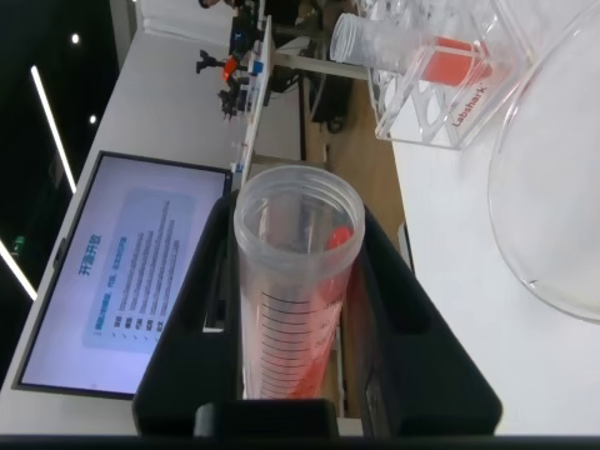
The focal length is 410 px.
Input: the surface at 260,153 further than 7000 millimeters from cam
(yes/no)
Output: no
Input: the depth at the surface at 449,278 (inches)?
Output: Depth: 13.0 inches.
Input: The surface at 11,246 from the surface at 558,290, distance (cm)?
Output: Just about 580.5 centimeters.
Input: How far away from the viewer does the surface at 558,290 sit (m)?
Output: Looks like 0.234 meters.
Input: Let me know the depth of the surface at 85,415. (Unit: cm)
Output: Around 256.3 centimeters.
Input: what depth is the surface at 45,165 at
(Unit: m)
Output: Close to 5.044 meters.
